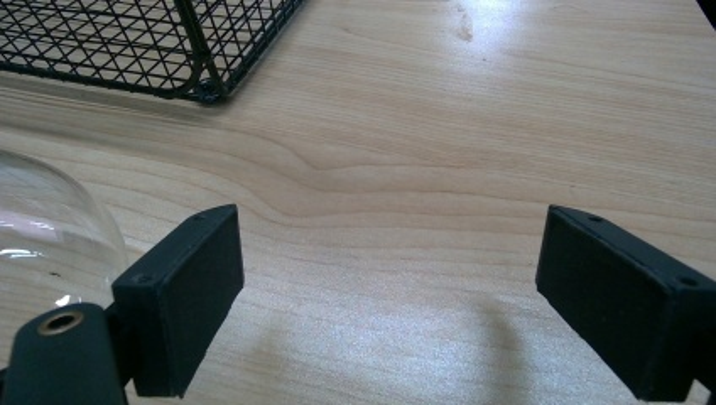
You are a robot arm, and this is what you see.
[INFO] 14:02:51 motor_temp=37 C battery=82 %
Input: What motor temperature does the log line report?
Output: 37 C
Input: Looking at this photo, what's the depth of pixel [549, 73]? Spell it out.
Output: nineteen centimetres
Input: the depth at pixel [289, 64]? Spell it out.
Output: twenty centimetres
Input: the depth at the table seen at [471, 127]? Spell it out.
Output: seventeen centimetres
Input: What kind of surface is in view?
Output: It is a light surface with a wood-grain pattern.
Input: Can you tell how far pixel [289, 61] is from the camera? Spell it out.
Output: twenty centimetres
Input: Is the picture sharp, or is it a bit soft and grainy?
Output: A bit soft and grainy
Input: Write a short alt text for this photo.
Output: Two dark gripper jaws over a wood-grain surface, with a clear rounded object and a black wire mesh item at the left.
